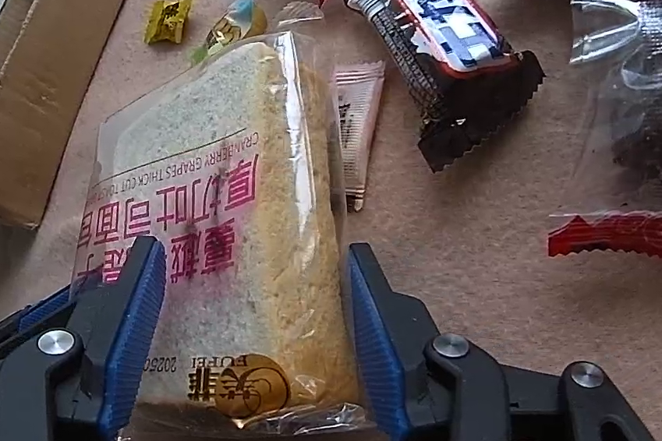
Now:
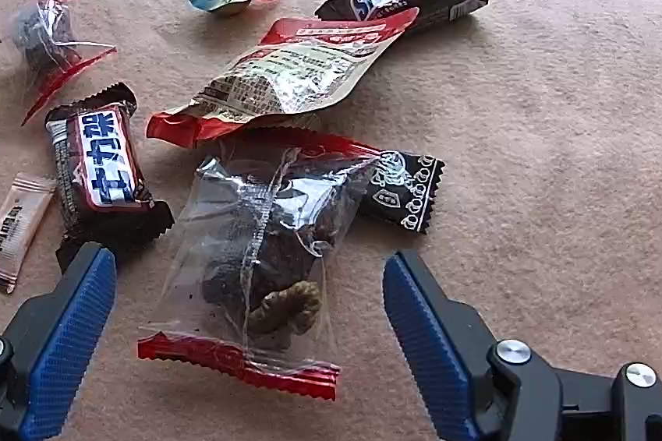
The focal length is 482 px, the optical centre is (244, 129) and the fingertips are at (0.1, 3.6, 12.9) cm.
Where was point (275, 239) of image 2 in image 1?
out of view
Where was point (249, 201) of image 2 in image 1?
[651, 21]
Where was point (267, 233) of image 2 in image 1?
out of view
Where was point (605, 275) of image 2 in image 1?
out of view
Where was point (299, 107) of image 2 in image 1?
out of view
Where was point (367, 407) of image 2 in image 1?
out of view
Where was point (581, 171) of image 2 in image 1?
out of view
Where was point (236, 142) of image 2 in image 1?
out of view
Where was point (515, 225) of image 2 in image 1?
out of view
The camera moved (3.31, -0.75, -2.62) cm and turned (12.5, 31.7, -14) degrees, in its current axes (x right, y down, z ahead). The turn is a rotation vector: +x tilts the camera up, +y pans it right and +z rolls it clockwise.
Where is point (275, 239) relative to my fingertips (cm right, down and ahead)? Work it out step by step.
Same point in image 1: out of view, so can't triangulate
Depth: about 12.1 cm
Right of the camera = (x - centre x) * depth / focal length = (275 - 244) * 12.1 / 482 = 0.8 cm
Down from the camera = (y - centre y) * depth / focal length = (239 - 129) * 12.1 / 482 = 2.8 cm
From the fingertips = (right, down, depth) - fingertips = (0.8, 2.8, 12.1) - (0.1, 3.6, 12.9) = (0.7, -0.8, -0.8) cm
If I closed now, would that point be between the fingertips? yes
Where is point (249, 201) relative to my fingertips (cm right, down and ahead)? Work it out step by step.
Same point in image 1: (651, 21)
Lens distortion: too large to triangulate
Depth: about 13.1 cm
Right of the camera = (x - centre x) * depth / focal length = (249 - 244) * 13.1 / 482 = 0.1 cm
Down from the camera = (y - centre y) * depth / focal length = (201 - 129) * 13.1 / 482 = 2.0 cm
From the fingertips = (right, down, depth) - fingertips = (0.1, 2.0, 13.1) - (0.1, 3.6, 12.9) = (0.0, -1.6, 0.2) cm
If I closed now, would that point be between the fingertips? maybe
